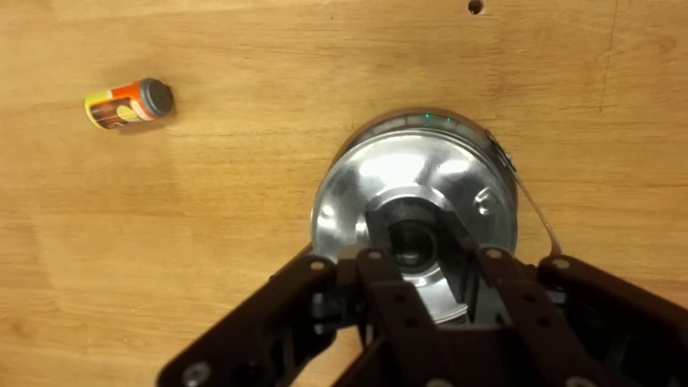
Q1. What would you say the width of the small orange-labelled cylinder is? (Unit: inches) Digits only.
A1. 1.0

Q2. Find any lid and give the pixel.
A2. (400, 163)

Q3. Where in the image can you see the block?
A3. Can't see any block.

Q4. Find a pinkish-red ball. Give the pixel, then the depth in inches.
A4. Not found.

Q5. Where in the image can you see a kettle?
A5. (430, 122)

